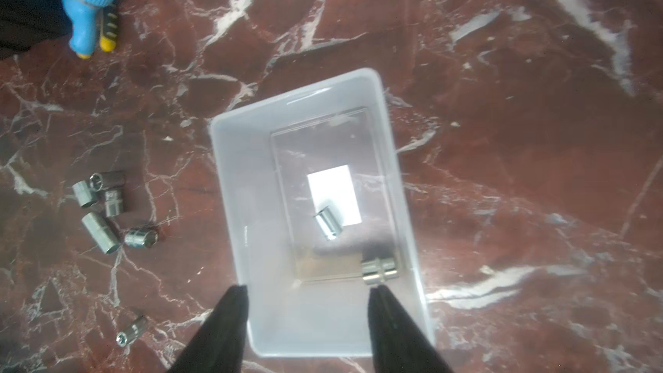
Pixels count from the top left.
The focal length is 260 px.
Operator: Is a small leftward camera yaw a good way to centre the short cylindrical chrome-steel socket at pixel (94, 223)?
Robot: yes
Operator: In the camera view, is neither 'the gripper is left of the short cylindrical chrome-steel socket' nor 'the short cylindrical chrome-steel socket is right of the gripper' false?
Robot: no
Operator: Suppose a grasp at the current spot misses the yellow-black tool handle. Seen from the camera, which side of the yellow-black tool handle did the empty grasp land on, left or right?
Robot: right
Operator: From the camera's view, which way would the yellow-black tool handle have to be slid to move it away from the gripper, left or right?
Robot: left
